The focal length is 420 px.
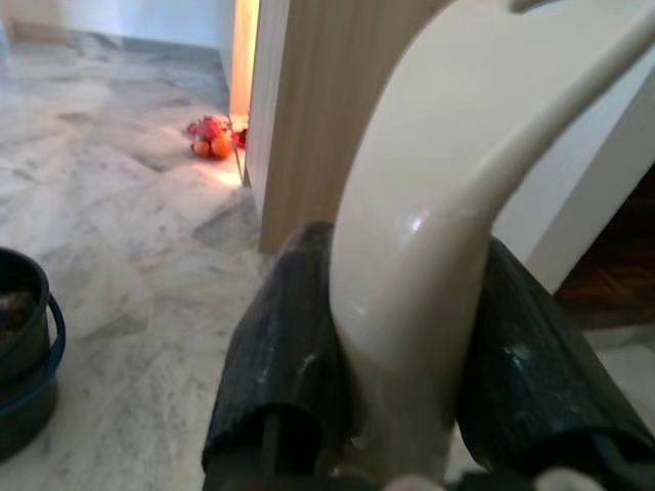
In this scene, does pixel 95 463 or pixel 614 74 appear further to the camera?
pixel 95 463

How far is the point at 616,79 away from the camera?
7.5 cm

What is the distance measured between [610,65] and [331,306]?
0.208 ft

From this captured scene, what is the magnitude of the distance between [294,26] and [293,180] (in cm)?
36.9

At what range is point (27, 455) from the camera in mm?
735

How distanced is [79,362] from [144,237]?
42.1cm

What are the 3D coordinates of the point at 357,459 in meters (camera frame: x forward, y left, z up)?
(0.069, -0.005, -0.037)

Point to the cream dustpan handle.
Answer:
(441, 235)

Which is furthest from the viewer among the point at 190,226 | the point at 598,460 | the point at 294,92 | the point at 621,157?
the point at 190,226

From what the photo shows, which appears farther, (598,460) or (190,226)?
(190,226)

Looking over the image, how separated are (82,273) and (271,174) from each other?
20.90 inches

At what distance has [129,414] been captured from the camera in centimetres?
79.4

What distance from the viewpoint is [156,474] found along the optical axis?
2.379 feet

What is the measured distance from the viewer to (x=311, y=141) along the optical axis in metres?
1.029

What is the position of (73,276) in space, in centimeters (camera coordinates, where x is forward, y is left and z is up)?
(101.4, 62.3, -9.2)

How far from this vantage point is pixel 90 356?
0.863 m

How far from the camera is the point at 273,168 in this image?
1054 millimetres

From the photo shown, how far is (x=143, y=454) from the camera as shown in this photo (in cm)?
74.7
